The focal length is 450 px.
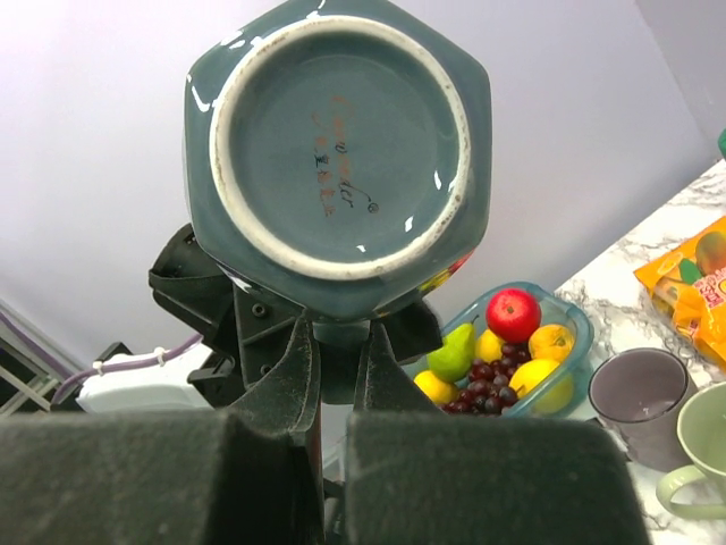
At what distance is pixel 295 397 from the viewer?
85 mm

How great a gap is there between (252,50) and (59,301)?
29.88 inches

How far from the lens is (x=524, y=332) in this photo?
61.4 cm

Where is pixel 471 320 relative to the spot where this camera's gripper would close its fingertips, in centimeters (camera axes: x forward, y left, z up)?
(57.2, -17.6, -5.4)

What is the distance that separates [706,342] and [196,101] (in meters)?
0.537

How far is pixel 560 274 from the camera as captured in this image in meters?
0.783

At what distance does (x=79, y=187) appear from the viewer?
2.114ft

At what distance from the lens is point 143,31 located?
1.955 feet

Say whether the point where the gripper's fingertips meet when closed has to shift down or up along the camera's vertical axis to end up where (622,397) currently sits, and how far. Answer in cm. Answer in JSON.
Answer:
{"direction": "down", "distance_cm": 11.1}

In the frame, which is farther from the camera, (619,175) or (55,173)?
(619,175)

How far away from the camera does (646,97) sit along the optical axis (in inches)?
27.88

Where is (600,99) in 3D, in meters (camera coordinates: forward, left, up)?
(0.700, -0.373, 0.279)

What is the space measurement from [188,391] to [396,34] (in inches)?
13.90

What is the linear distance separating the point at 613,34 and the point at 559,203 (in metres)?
0.263

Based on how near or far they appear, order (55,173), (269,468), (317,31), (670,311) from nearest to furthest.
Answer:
(269,468), (317,31), (670,311), (55,173)

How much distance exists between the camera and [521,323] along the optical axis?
24.00 inches

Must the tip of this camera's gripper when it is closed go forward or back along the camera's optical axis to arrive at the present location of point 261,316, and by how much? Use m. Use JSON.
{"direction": "forward", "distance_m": 0.071}

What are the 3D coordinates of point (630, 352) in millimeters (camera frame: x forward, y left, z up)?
(451, -270, -79)

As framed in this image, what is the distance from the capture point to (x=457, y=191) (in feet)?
0.304

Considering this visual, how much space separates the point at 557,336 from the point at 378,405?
0.565m

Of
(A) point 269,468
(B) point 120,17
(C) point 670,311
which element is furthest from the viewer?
(B) point 120,17

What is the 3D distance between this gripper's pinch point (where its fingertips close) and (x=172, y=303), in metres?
0.212

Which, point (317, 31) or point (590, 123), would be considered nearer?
point (317, 31)

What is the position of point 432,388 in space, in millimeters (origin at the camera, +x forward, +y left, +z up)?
(662, -99, -169)

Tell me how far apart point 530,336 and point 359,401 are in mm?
582

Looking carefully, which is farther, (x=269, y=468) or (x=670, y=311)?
(x=670, y=311)

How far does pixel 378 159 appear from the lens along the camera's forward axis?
0.314ft
